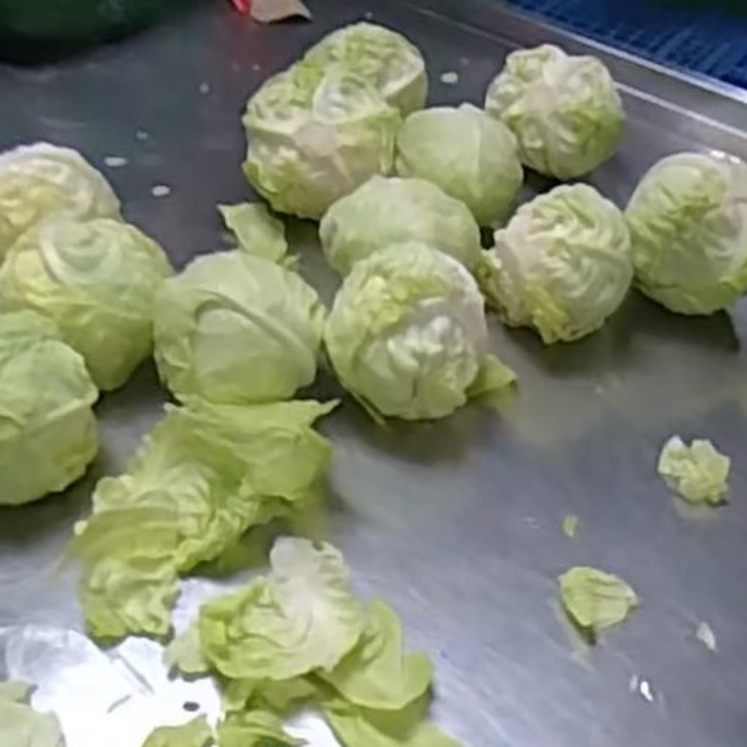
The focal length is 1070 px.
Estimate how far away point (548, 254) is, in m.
0.773
